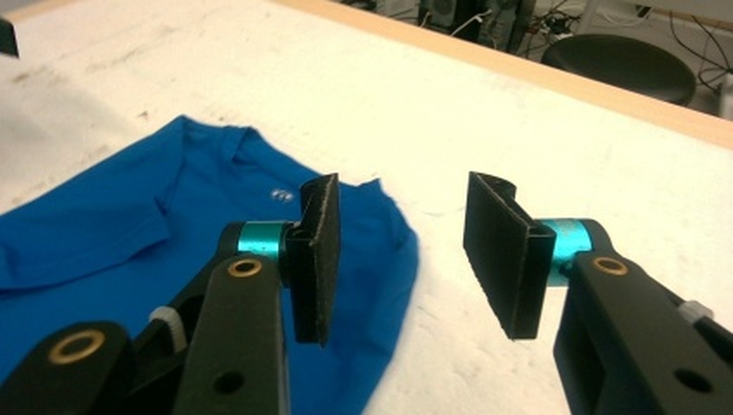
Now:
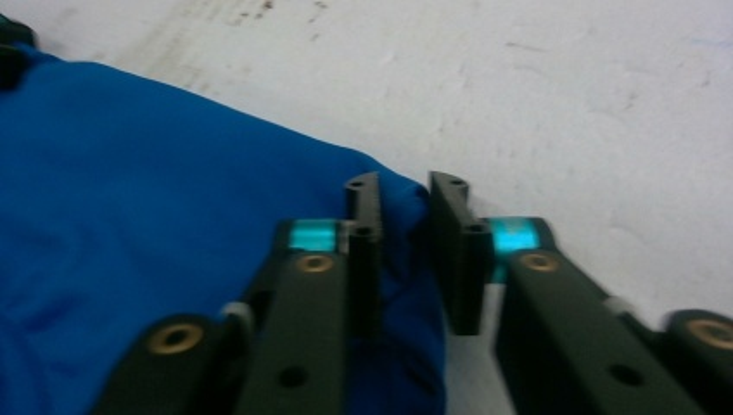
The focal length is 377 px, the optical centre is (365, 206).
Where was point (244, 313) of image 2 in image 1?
on the gripper
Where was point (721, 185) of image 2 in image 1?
out of view
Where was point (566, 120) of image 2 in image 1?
[440, 374]
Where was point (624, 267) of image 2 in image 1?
out of view
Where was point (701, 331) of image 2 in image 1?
on the gripper
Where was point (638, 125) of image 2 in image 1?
[476, 390]
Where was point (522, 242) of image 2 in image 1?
on the gripper
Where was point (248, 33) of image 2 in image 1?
hidden
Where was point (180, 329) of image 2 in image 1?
on the gripper
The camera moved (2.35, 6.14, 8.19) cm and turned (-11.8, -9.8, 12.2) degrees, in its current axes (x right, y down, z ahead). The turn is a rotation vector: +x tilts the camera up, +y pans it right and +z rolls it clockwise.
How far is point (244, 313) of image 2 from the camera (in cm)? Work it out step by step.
Match in image 1: it moves with the camera, so can't triangulate
Depth: about 6.1 cm
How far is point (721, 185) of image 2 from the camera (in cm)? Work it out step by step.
Match in image 1: out of view, so can't triangulate
Depth: about 9.8 cm
